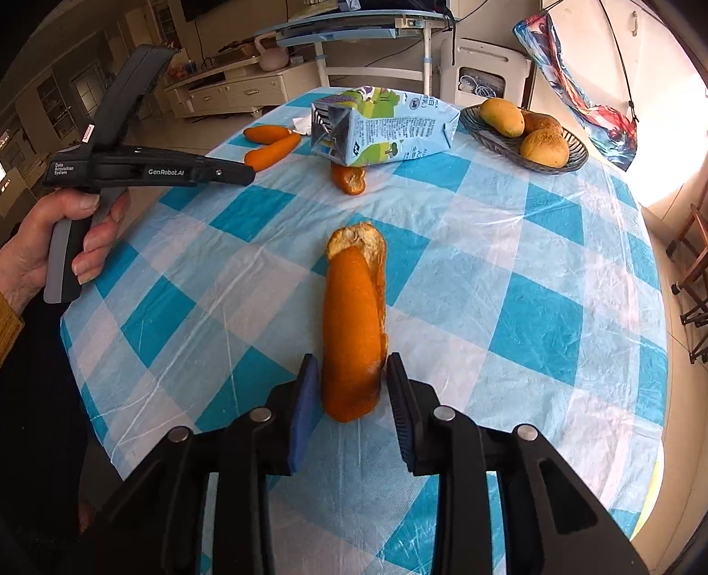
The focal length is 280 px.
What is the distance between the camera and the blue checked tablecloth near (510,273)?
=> about 5.8 in
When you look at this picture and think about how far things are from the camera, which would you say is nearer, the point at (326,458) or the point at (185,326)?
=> the point at (326,458)
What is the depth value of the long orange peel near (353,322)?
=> about 4.7 in
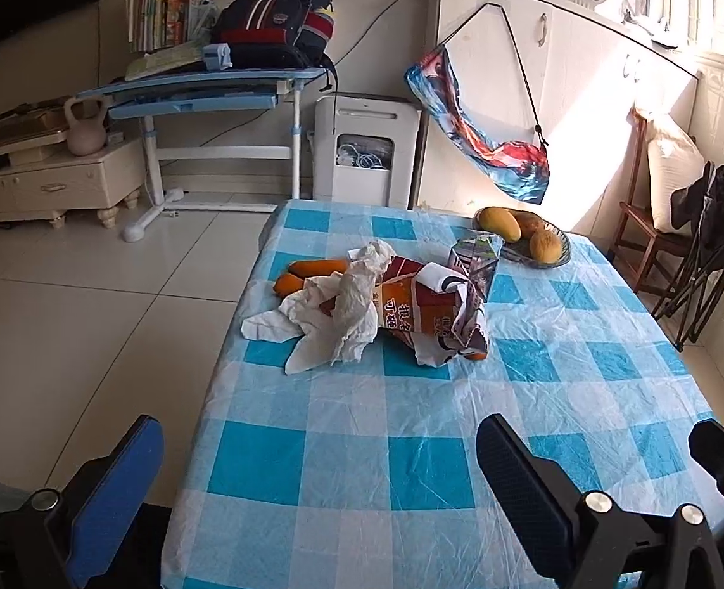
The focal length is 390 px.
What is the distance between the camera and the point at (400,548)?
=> about 7.3 in
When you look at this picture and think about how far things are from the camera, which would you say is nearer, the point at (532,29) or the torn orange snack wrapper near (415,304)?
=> the torn orange snack wrapper near (415,304)
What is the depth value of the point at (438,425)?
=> about 10.4 in
